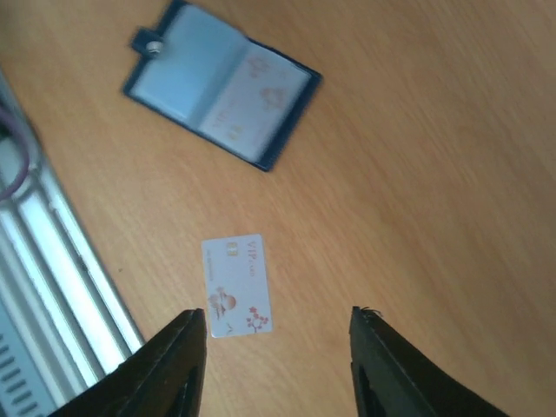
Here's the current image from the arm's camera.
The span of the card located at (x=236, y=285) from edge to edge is 5.3 cm.
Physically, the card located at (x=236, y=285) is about 8.5 cm in length.
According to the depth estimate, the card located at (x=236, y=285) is 29.8 cm from the camera.
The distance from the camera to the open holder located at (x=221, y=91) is 30.3 cm.
